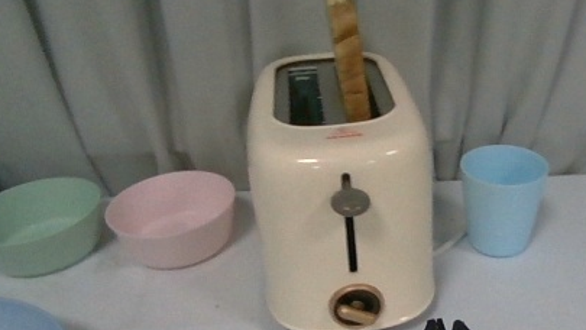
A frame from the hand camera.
> If a camera's view just spans the light blue plastic cup, would the cream toaster at that same distance fit inside it too?
no
> If only a small saucer is free to put one down on, which would fit on it more easily, the cream toaster or the light blue plastic cup?
the light blue plastic cup
> Reading the scene right to left like a line of text, which comes first, the light blue plastic cup or the cream toaster?
the light blue plastic cup
> If this image were rotated 180 degrees, on which side of the light blue plastic cup would the cream toaster be, left or right?
right
